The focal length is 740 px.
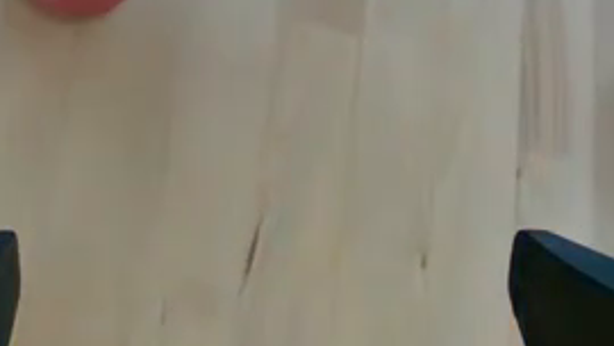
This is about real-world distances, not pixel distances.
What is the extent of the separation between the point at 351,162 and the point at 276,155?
1.56 inches

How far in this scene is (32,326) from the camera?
31.2 cm

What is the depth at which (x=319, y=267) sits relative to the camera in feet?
1.195

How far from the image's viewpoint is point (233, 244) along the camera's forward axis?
35.1 centimetres

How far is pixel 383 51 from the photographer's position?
0.400 metres

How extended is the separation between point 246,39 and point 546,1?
0.605 feet

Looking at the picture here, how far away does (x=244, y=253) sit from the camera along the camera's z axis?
352mm

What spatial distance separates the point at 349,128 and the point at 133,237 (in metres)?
0.124

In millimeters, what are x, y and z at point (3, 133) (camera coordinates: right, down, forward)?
(-140, -18, 321)

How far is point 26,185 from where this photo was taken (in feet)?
1.054

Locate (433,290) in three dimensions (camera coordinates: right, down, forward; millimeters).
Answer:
(60, 57, 383)

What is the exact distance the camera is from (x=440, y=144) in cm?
40.1

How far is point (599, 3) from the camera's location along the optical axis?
45.8 cm

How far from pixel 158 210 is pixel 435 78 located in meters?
0.167

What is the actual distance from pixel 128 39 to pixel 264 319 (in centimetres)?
15.0

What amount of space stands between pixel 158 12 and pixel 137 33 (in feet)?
0.051

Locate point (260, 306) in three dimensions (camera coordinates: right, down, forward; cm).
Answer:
(-2.3, 6.2, 35.0)

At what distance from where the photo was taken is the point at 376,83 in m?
0.395
